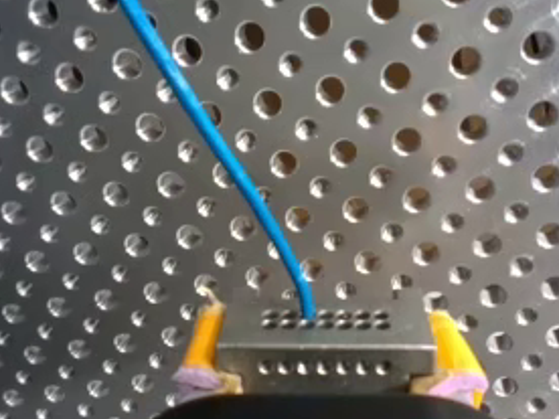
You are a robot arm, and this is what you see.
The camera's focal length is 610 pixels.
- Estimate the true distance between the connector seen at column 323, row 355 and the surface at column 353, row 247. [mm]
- approx 97 mm
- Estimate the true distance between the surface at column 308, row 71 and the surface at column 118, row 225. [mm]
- approx 87 mm
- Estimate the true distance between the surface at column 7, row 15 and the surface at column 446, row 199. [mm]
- approx 148 mm
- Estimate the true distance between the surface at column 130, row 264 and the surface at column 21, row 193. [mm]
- approx 44 mm
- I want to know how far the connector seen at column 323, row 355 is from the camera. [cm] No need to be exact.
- The camera is 11 cm from the connector seen at column 323, row 355.
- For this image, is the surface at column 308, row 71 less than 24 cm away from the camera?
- yes
